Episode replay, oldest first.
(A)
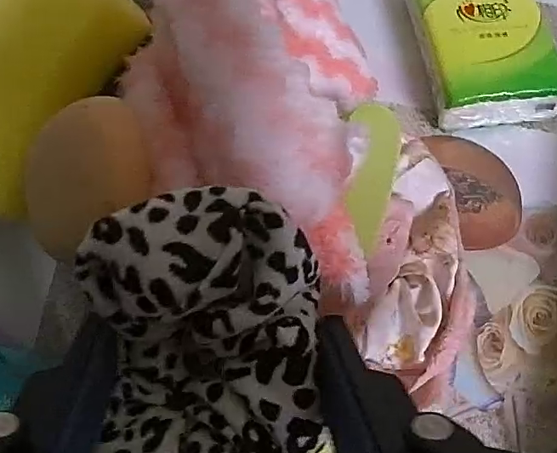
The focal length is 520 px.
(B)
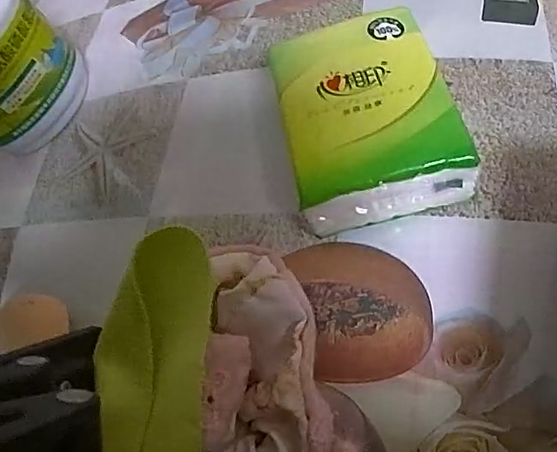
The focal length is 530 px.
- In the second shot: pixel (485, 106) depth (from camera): 6.1 in
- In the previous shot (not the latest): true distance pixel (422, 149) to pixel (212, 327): 3.8 in
